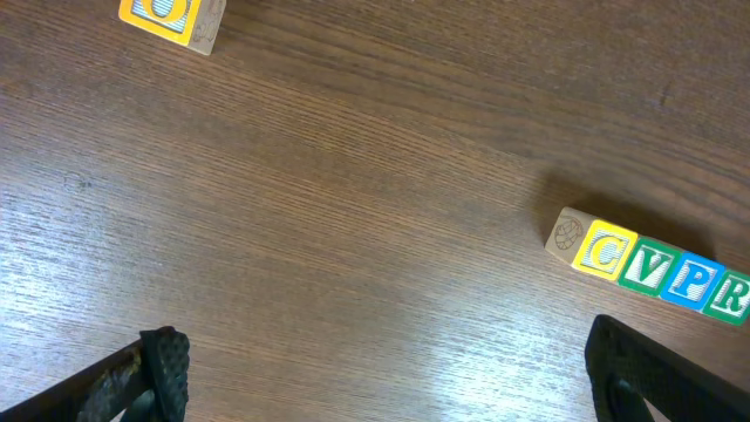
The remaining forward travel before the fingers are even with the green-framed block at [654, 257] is 10.8 centimeters.
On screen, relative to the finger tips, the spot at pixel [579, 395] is lower.
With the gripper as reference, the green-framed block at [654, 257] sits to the right.
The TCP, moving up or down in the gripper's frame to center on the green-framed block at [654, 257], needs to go 4.3 centimeters down.
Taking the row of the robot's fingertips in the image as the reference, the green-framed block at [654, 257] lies above it.
